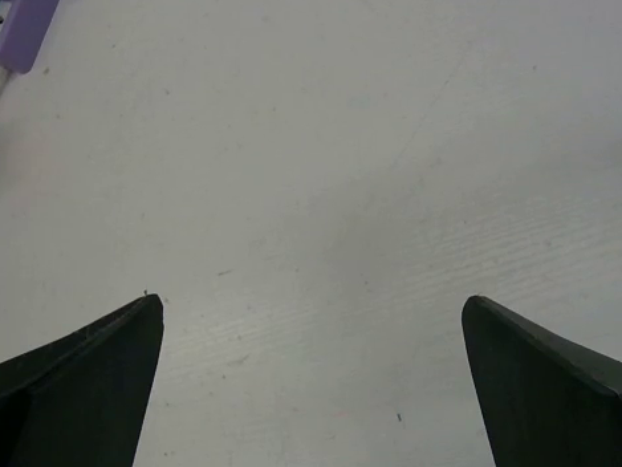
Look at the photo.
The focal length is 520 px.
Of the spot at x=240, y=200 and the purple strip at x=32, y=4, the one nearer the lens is the spot at x=240, y=200.
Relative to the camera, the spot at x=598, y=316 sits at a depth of 26 cm.
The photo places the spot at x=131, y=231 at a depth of 38 cm.
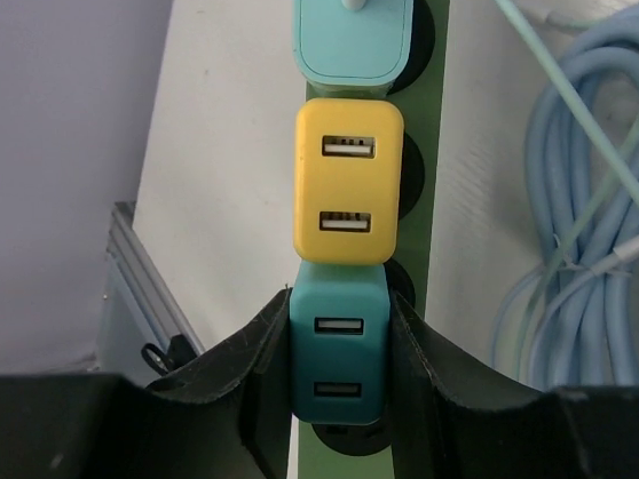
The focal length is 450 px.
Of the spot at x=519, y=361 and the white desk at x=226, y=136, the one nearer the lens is the spot at x=519, y=361.
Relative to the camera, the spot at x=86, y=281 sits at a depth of 61 cm.
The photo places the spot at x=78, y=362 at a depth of 70 cm.
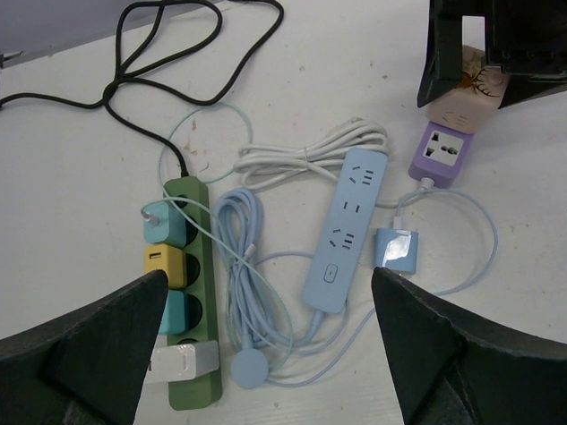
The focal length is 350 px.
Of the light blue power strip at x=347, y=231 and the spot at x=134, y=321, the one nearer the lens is the spot at x=134, y=321.
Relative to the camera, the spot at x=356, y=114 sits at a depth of 43 cm.
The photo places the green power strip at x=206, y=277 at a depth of 38 cm.
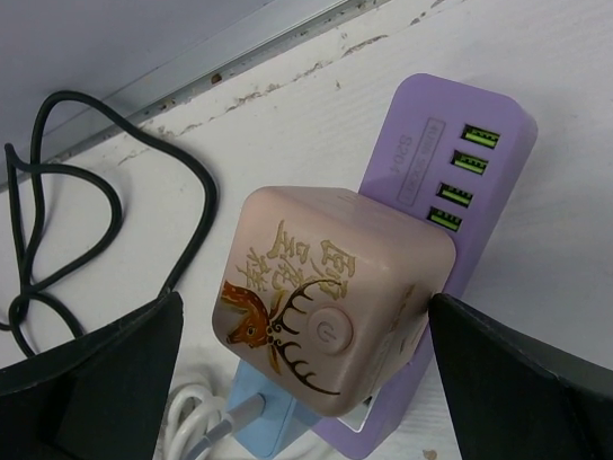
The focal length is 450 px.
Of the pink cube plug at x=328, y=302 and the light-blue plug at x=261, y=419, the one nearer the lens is the pink cube plug.
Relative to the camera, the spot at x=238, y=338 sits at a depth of 14 cm.
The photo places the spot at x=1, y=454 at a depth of 6 cm.
